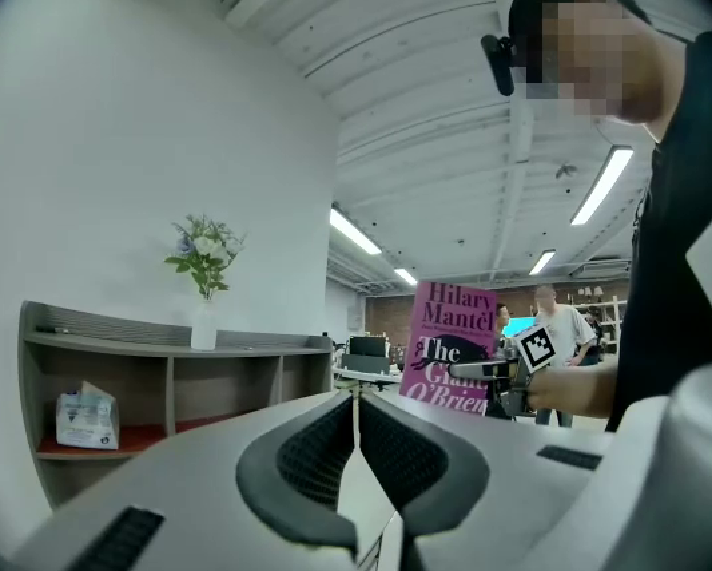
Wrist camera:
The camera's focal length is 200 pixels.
Measured from the camera, the point at column 194, row 349 is 38.4cm away.
The range offset of the point at column 445, row 276 beyond the point at column 242, row 284 is 355.1cm.
In this image, the depth of the point at column 490, row 215 is roughly 233.6cm.
Of the point at column 448, row 329 and the point at column 472, row 371, the more distant from the viewpoint is the point at column 448, row 329.
In camera coordinates, the point at column 349, row 297 has a depth of 414.2cm.
The estimated distance from the point at column 448, row 329 to the point at column 472, row 371 is 8.6cm.
